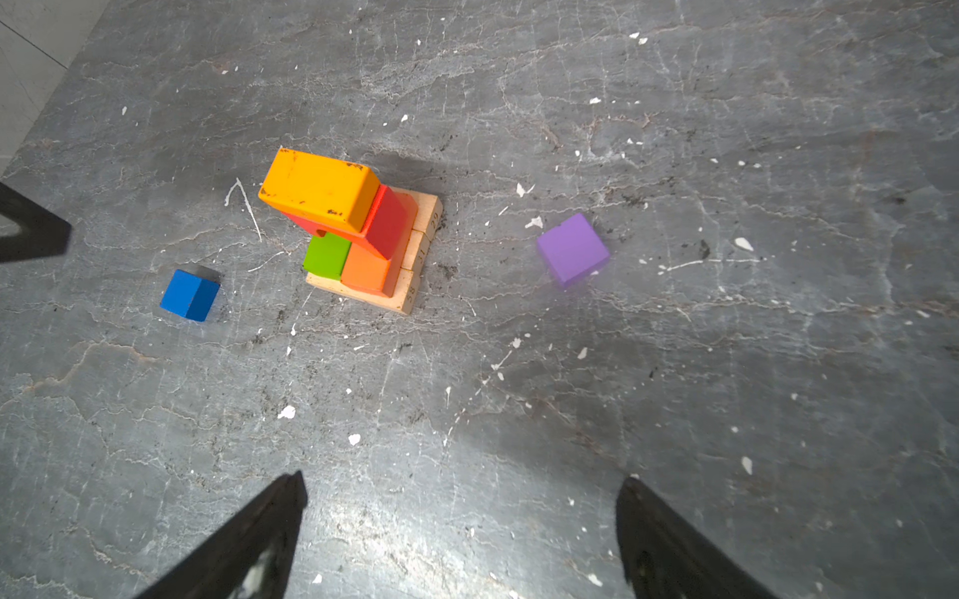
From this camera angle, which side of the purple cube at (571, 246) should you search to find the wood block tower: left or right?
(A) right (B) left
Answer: B
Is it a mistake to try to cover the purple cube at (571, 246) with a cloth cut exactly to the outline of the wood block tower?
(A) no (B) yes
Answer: A
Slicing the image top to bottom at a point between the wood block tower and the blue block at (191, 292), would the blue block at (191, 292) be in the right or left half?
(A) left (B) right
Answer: A
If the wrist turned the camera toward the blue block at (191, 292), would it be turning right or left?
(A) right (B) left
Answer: B
